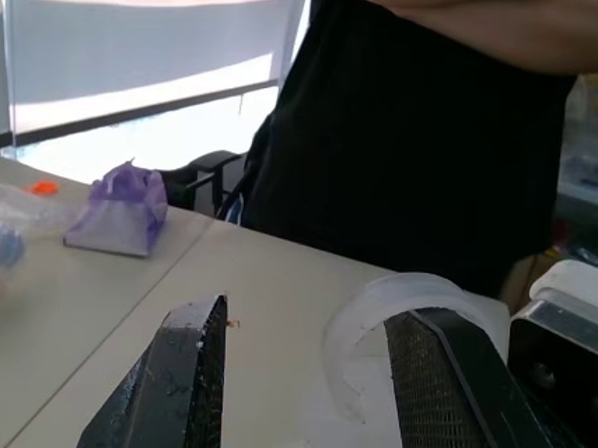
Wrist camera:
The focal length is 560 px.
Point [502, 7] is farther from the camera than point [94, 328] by 123mm.
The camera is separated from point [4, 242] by 470mm.
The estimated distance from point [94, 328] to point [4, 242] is 110mm.
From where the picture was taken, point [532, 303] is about 166mm away.
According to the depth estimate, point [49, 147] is 1095mm from the camera.
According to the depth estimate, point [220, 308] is 93mm from the camera.
